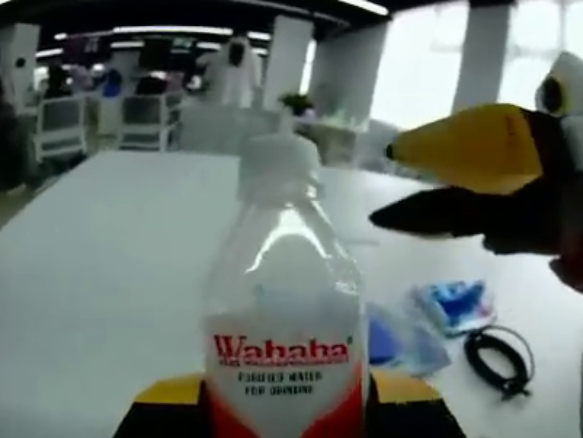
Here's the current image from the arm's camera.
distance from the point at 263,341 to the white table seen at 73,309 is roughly 0.32 m
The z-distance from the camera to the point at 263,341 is 0.08 m.
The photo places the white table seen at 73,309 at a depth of 0.28 m.
